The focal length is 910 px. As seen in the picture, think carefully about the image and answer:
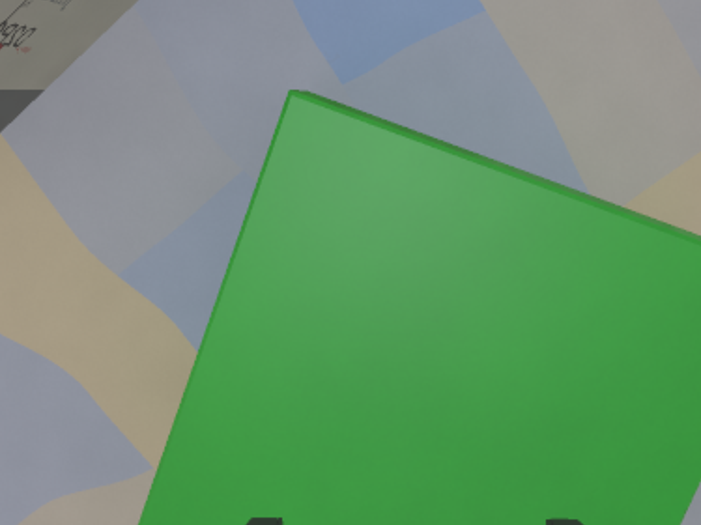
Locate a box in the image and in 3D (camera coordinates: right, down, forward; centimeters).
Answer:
[449, 391], at (1.8, 2.3, 16.4)

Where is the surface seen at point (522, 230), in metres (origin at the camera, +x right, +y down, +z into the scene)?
(0.030, -0.006, 0.159)

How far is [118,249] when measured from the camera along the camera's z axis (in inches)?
8.42

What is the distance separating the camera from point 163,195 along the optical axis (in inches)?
8.33

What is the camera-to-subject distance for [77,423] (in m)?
0.22

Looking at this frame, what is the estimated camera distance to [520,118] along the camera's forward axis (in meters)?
0.21

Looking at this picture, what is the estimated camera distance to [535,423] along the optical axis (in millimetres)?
165

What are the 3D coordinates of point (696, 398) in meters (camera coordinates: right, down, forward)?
(0.062, 0.024, 0.164)

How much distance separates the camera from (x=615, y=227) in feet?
0.52

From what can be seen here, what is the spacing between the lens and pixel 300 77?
8.12 inches

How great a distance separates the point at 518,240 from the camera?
0.523 ft
